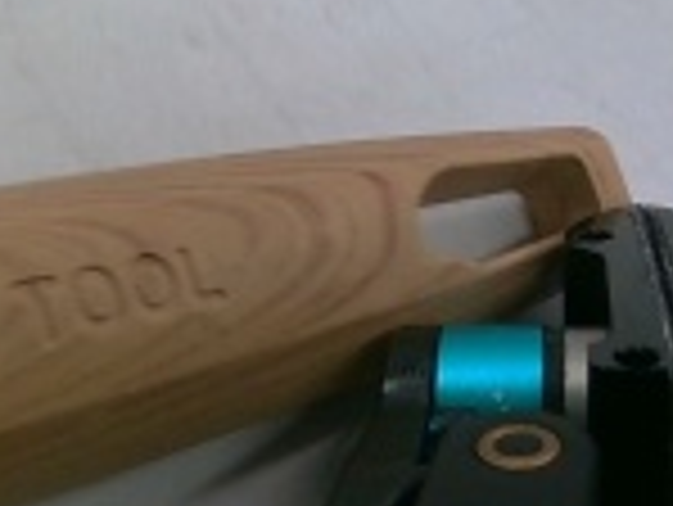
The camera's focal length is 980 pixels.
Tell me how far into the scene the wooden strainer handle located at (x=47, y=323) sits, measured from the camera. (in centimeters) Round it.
Approximately 8 centimeters
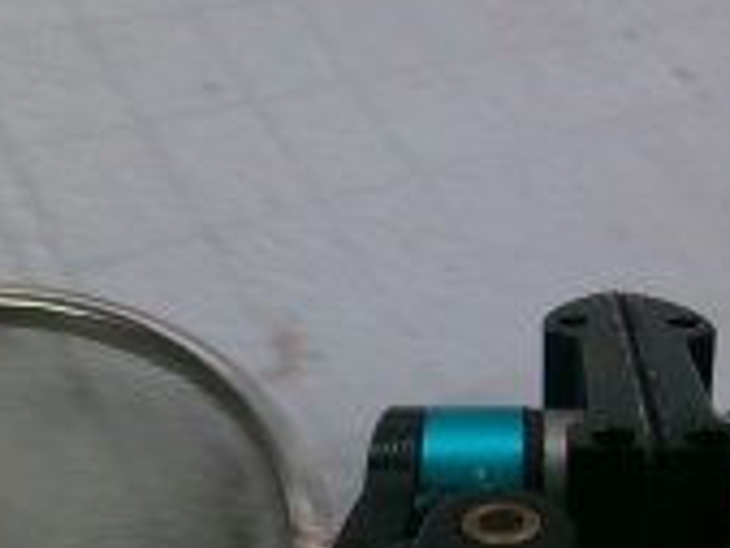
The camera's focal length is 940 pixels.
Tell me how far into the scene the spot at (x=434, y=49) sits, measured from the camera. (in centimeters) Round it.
Approximately 19 centimeters
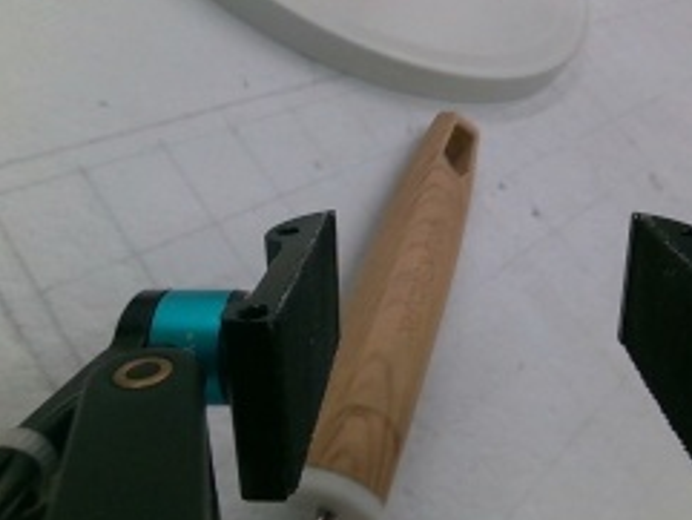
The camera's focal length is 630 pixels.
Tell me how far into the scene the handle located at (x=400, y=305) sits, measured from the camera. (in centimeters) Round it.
Approximately 14 centimeters
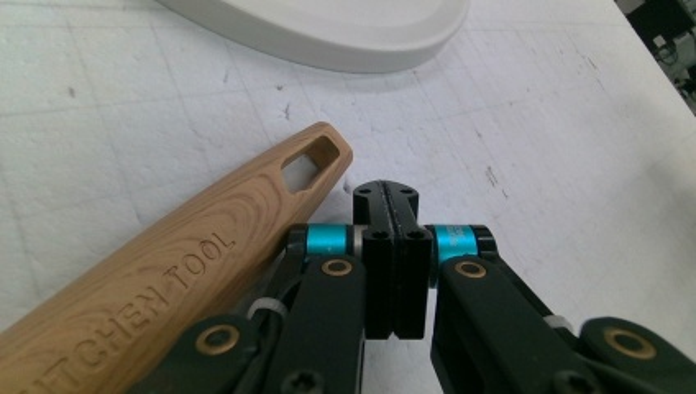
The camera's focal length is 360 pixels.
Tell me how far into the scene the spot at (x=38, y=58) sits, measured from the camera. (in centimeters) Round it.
Approximately 8 centimeters
